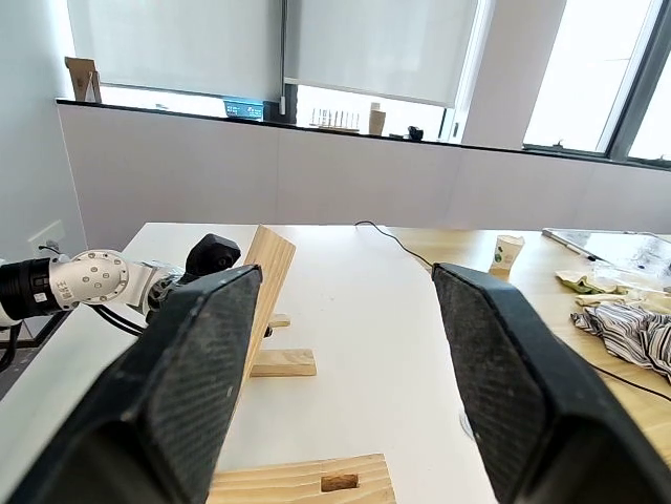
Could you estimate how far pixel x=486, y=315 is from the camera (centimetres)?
7.0 cm
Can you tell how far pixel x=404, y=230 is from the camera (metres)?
1.137 m
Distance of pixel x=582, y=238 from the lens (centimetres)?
130.2 cm
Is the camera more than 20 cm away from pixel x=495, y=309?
nope
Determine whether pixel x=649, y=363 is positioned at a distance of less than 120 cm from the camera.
yep
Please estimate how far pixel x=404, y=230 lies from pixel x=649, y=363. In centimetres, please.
71.8 cm
